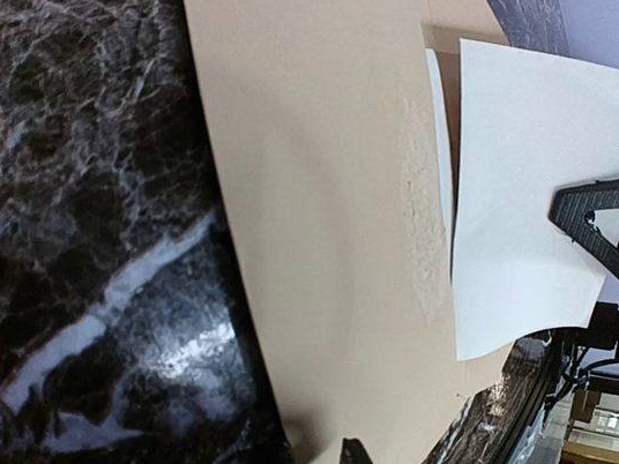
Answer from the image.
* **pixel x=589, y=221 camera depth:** 143 mm
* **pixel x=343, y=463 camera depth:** 82 mm
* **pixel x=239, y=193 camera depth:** 81 mm
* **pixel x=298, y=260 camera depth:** 93 mm
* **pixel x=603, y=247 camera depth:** 142 mm
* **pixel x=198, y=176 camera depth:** 75 mm
